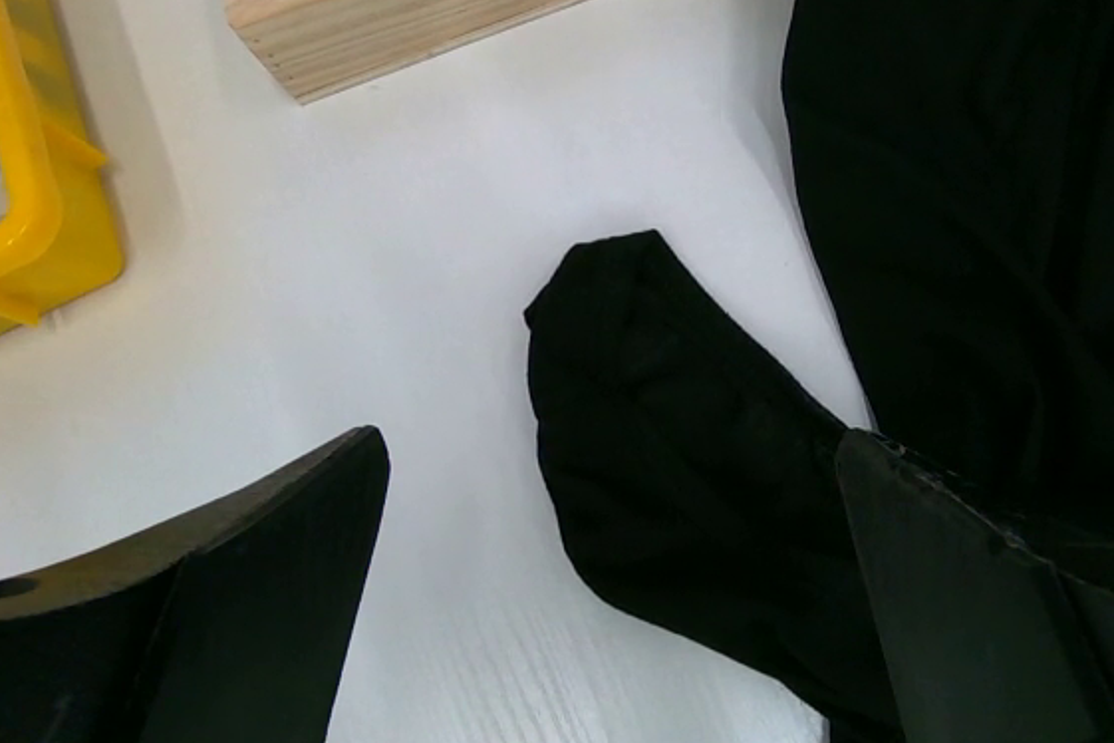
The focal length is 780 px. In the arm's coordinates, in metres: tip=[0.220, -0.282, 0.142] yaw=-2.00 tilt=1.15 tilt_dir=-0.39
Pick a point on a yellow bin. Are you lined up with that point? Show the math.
Yellow bin: pixel (54, 239)
Going straight down, the gripper lands at: (655, 510)
Error right in the image ≈ -0.212 m
Error up in the image ≈ 0.091 m
Image right, in the arm's axes = (cos(yaw), sin(yaw)) = (cos(-2.00), sin(-2.00)) = (-0.416, -0.909)
Image up, in the arm's axes = (-sin(yaw), cos(yaw)) = (0.909, -0.416)
Move = error right × image right + error up × image up = -0.212 × (-0.416, -0.909) + 0.091 × (0.909, -0.416) = (0.171, 0.155) m
Goal = tip + move = (0.220, -0.282) + (0.171, 0.155) = (0.391, -0.127) m
Length of the move = √(0.171² + 0.155²) = 0.231 m
Lined up (within 0.02 m)? 0.231 ≥ 0.02, so no
